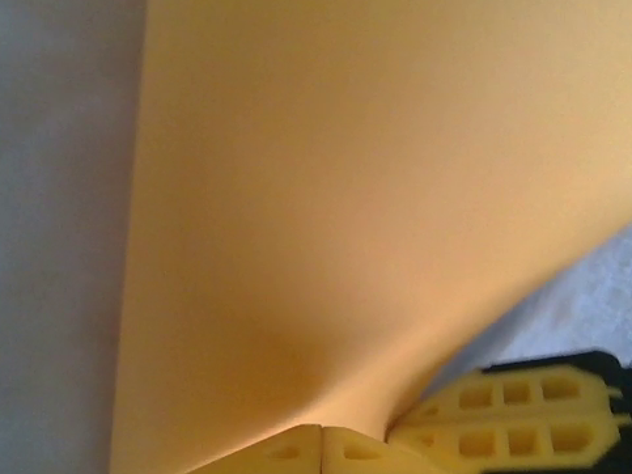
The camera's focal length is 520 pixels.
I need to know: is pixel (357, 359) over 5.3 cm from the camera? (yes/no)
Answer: yes
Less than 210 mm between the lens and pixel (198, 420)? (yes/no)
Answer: yes
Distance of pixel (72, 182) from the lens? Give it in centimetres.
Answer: 7.0 cm
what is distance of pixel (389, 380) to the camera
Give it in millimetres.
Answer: 137 mm
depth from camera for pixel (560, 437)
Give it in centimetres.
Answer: 12.8 cm
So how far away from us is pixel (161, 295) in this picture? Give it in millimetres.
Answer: 85 mm
